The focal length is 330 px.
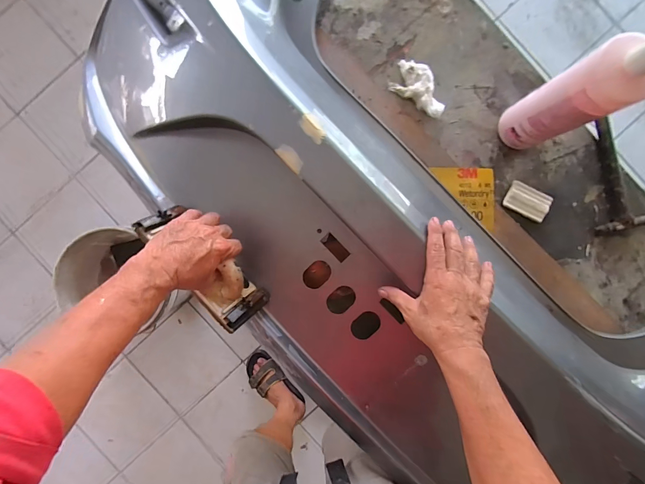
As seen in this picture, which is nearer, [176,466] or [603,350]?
[603,350]

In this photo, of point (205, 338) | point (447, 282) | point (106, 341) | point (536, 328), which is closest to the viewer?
point (106, 341)

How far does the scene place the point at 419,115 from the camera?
591mm

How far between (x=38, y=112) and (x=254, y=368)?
1.19 metres

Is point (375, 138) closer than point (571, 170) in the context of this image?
Yes

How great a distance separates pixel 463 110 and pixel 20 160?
1.44 meters

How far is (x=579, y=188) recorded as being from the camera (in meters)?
0.60

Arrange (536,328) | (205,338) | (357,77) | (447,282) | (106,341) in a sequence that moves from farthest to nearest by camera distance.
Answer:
(205,338), (357,77), (536,328), (447,282), (106,341)

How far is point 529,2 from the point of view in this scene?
3.868ft

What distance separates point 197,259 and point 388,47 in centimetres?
49.2

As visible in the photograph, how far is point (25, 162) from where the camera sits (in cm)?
118.1

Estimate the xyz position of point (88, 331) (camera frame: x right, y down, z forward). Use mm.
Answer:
(-226, 87, 322)

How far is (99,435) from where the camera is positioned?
3.815 feet

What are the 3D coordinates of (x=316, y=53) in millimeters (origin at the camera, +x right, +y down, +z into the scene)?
(-10, -314, 557)

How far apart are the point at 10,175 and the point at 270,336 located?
49.48 inches

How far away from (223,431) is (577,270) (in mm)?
1181

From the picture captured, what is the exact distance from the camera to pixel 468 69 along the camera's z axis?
1.947ft

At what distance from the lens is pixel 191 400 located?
119.3 cm

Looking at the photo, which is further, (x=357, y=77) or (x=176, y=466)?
(x=176, y=466)

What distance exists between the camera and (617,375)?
49.9 centimetres

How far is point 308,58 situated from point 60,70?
1.16 metres

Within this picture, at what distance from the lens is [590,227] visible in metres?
0.59

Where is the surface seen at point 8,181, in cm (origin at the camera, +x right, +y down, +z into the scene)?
(-110.9, -21.5, 118.0)
